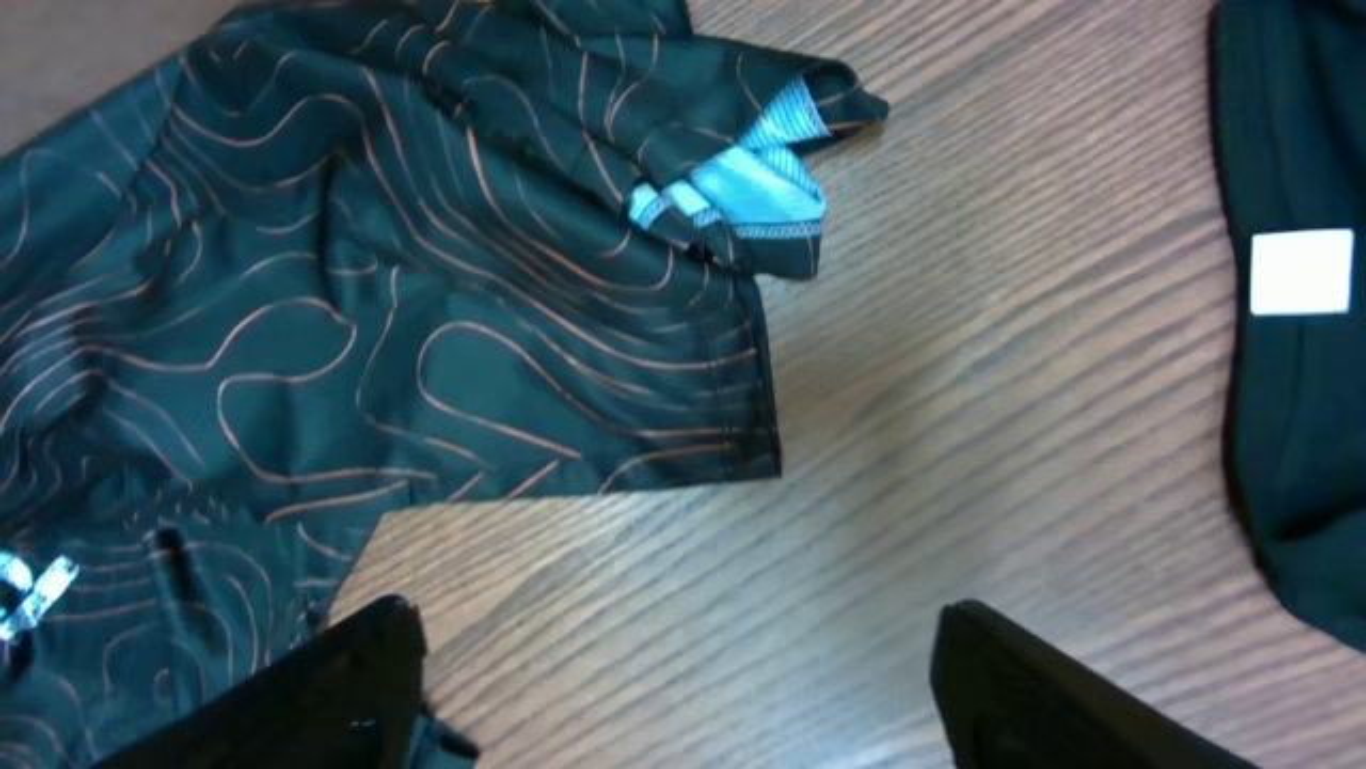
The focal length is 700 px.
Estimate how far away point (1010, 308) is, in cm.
24.8
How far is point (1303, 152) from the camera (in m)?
0.22
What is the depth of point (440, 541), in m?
0.29
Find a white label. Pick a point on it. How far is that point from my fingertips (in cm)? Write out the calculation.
Where the fingertips would meet: pixel (675, 636), depth ≈ 9.5 cm
White label: pixel (1303, 259), depth ≈ 22.7 cm
Forward = object depth - fingertip depth = 22.7 - 9.5 = 13.2 cm
Right of the fingertips ≈ 20.7 cm
Down from the fingertips ≈ -7.5 cm
Total distance = √(forward² + right² + down²) = √(13.2² + 20.7² + (-7.5)²) = 25.7 cm
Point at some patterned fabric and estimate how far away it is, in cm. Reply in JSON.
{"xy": [353, 319], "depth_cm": 27.5}
